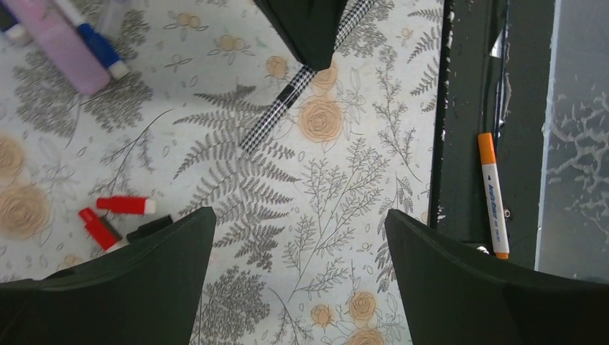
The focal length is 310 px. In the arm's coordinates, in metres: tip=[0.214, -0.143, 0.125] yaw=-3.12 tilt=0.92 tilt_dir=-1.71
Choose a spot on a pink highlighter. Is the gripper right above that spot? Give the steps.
Pink highlighter: pixel (54, 34)
Spot straight below the gripper: (275, 202)
Offset right in the image ~ -0.155 m
Offset up in the image ~ 0.116 m
Image right, in the arm's axes = (cos(yaw), sin(yaw)) = (cos(-3.12), sin(-3.12)) = (-1.000, -0.022)
Image up, in the arm's axes = (-sin(yaw), cos(yaw)) = (0.022, -1.000)
Move = offset right * image right + offset up * image up = -0.155 * (-1.000, -0.022) + 0.116 * (0.022, -1.000) = (0.158, -0.113) m
Goal = tip + move = (0.214, -0.143) + (0.158, -0.113) = (0.372, -0.256) m
Distance to move = sqrt(0.158**2 + (-0.113)**2) = 0.194 m
Lined up (within 0.02 m)? 0.194 >= 0.02, so no
